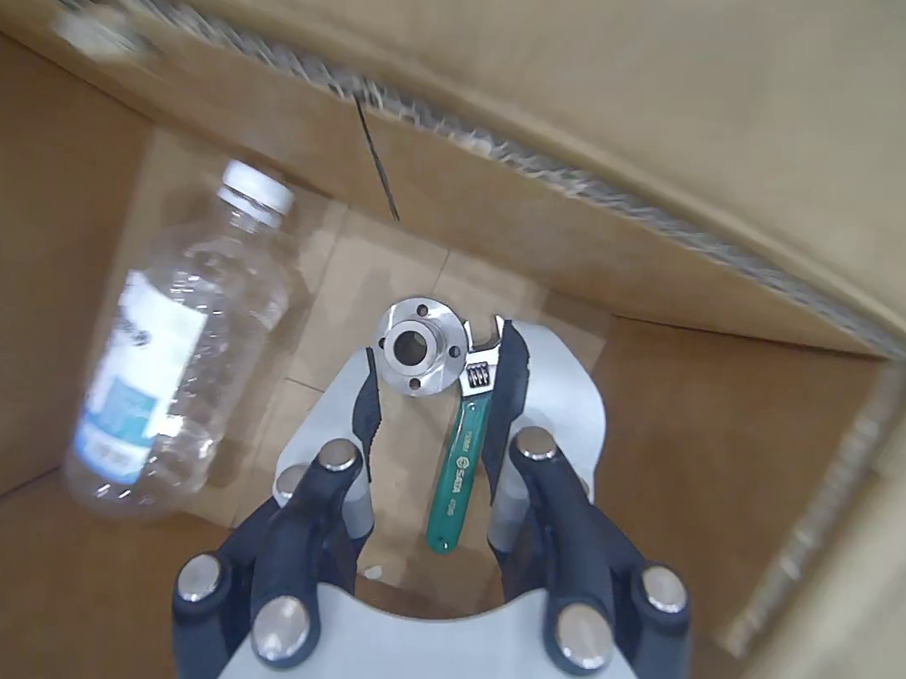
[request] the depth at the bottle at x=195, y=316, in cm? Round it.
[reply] 18 cm, roughly.
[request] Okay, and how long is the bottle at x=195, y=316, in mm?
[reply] close to 180 mm
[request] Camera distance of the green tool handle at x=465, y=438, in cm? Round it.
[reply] Close to 24 cm.
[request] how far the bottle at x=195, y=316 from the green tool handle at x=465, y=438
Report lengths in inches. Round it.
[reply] Estimated: 6 in.
